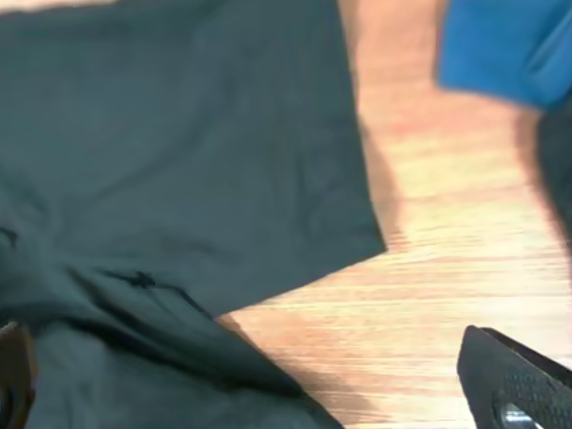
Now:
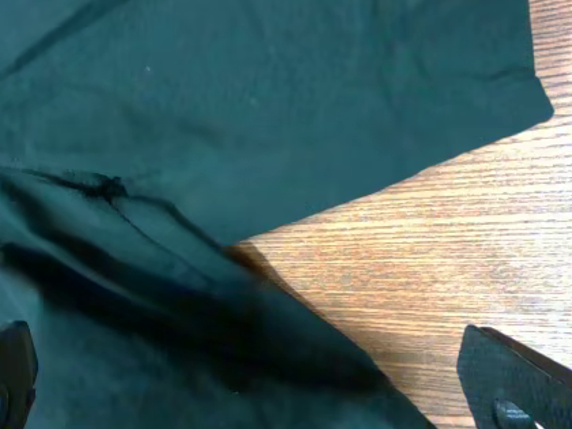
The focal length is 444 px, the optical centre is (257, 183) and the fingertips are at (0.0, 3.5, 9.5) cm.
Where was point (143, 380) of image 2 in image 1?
[170, 391]
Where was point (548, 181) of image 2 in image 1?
[393, 282]
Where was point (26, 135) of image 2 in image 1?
[91, 245]
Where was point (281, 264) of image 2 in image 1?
[249, 330]
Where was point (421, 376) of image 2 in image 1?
[333, 399]
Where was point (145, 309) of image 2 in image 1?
[164, 353]
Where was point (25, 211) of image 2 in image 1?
[87, 291]
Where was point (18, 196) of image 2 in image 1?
[83, 283]
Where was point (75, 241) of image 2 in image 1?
[119, 311]
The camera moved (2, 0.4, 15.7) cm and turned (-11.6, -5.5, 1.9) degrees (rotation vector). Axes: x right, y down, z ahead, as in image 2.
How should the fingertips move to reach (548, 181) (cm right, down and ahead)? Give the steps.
In image 1: (393, 282)
Lens distortion: small
Corrected for the turn = (393, 282) rotated by (11.6, 5.5, -1.9) degrees = (439, 187)
Disparity in x = 439 - 548 = -109 px
Pixels from centre = 439 - 257 = 182 px
Depth = (focal length * move right - pixels from centre * move ahead) / disparity = (444 * 2 - 182 * 15.7) / (-109) = (888 - 2857.4) / (-109) = -1969.4 / (-109) = 18.1 cm
Right of the camera = (x - centre x) * depth / focal length = (548 - 257) * 18.1 / 444 = 11.9 cm
Down from the camera = (y - centre y) * depth / focal length = (181 - 183) * 18.1 / 444 = -0.1 cm
Offset = (right, down, depth) - fingertips = (11.9, -0.1, 18.1) - (0.0, 3.5, 9.5) = (11.9, -3.6, 8.6) cm
Between the fingers? no
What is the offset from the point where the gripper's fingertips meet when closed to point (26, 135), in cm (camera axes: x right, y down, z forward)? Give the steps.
In image 1: (91, 245)
Lens distortion: small
Corrected for the turn = (91, 245) rotated by (11.6, 5.5, -1.9) degrees = (140, 159)
Disparity in x = 140 - 26 = 114 px
Pixels from centre = 140 - 257 = -117 px
Depth = (focal length * move right - pixels from centre * move ahead) / disparity = (444 * 2 - (-117) * 15.7) / 114 = (888 - (-1836.9)) / 114 = 2724.9 / 114 = 23.9 cm
Right of the camera ~ -12.6 cm
Down from the camera ~ -2.6 cm
Offset = (right, down, depth) - fingertips = (-12.6, -2.6, 23.9) - (0.0, 3.5, 9.5) = (-12.6, -6.1, 14.4) cm
Between the fingers? no
